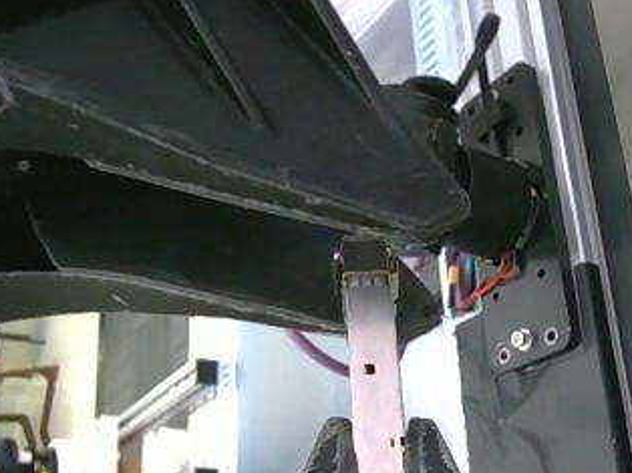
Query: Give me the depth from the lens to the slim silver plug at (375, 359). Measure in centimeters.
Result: Approximately 13.3cm.
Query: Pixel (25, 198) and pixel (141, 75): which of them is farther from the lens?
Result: Pixel (25, 198).
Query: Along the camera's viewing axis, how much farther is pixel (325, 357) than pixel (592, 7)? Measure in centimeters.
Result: Approximately 17.1cm.
